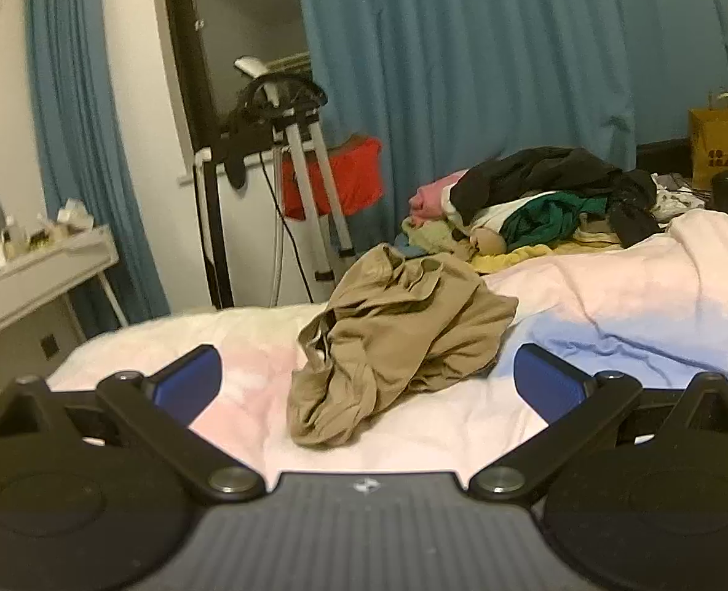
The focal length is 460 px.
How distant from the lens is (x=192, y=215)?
1.771m

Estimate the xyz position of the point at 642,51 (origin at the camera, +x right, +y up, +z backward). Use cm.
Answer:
(98.7, 82.7, -121.2)

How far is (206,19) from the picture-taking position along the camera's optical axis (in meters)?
1.593

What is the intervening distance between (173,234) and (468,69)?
4.413ft

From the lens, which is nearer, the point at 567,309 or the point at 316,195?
the point at 567,309

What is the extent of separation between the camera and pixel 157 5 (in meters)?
1.478

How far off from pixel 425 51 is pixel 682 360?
135.8 cm

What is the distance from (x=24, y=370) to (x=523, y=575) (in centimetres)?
195.6

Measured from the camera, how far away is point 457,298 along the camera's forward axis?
1.563 ft

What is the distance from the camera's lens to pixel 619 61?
1.225m

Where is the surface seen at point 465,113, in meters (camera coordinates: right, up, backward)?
(0.342, 0.605, -1.421)

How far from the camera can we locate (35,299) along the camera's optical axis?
1.206 m

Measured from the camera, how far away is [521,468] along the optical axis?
6.2 centimetres

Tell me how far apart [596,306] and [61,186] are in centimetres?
201.6

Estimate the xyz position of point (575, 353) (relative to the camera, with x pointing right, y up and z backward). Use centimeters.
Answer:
(21.5, -6.4, -42.9)

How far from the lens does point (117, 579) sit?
39mm

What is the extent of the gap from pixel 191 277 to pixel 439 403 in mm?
1663

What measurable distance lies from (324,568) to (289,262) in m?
1.721

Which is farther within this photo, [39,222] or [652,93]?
[39,222]

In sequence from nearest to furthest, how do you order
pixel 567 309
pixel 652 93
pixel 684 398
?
1. pixel 684 398
2. pixel 567 309
3. pixel 652 93

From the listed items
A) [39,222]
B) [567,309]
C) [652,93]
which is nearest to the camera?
[567,309]

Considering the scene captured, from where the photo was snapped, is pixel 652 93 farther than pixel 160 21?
No

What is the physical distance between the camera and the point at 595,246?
42.74 inches
